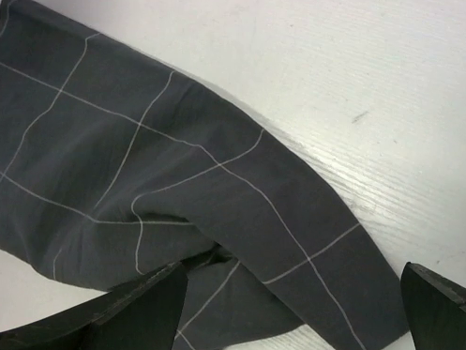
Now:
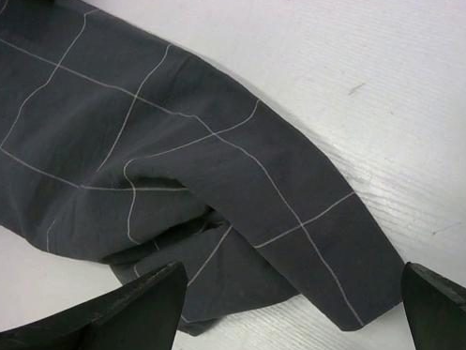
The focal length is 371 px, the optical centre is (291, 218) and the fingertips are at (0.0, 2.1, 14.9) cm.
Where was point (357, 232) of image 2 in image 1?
[362, 263]
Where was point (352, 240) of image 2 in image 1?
[357, 271]
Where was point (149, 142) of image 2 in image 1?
[155, 173]
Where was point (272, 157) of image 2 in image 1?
[278, 189]
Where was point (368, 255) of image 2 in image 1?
[373, 286]
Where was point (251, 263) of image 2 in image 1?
[259, 296]
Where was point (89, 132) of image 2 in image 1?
[94, 160]
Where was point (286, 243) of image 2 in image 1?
[294, 278]
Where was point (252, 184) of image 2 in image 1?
[260, 219]
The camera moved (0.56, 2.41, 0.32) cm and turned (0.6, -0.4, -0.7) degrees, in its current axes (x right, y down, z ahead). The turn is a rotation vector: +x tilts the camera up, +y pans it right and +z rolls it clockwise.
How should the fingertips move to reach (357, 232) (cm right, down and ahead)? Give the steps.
Match in image 1: (362, 263)
Lens distortion: small
Corrected for the turn = (362, 263) rotated by (-0.6, 0.4, 0.7) degrees = (364, 268)
Disparity in y = 268 - 232 = 36 px
Pixels from centre = 268 - 218 = 50 px
Depth = (focal length × move down - pixels from centre × move ahead) / disparity = (371 × 2.41 - 50 × 0.32) / 36 = (894.11 - 16) / 36 = 878.11 / 36 = 24.4 cm
Right of the camera = (x - centre x) × depth / focal length = (357 - 291) × 24.4 / 371 = 4.3 cm
Down from the camera = (y - centre y) × depth / focal length = (232 - 218) × 24.4 / 371 = 0.9 cm
From the fingertips = (right, down, depth) - fingertips = (4.3, 0.9, 24.4) - (0.0, 2.1, 14.9) = (4.3, -1.2, 9.5) cm
Between the fingers? no
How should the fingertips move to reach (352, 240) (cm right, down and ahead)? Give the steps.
Match in image 1: (357, 271)
Lens distortion: small
Corrected for the turn = (357, 271) rotated by (-0.6, 0.4, 0.7) degrees = (359, 276)
Disparity in y = 276 - 240 = 36 px
Pixels from centre = 276 - 218 = 58 px
Depth = (focal length × move down - pixels from centre × move ahead) / disparity = (371 × 2.41 - 58 × 0.32) / 36 = (894.11 - 18.56) / 36 = 875.55 / 36 = 24.3 cm
Right of the camera = (x - centre x) × depth / focal length = (352 - 291) × 24.3 / 371 = 4.0 cm
Down from the camera = (y - centre y) × depth / focal length = (240 - 218) × 24.3 / 371 = 1.4 cm
From the fingertips = (right, down, depth) - fingertips = (4.0, 1.4, 24.3) - (0.0, 2.1, 14.9) = (4.0, -0.7, 9.4) cm
Between the fingers? no
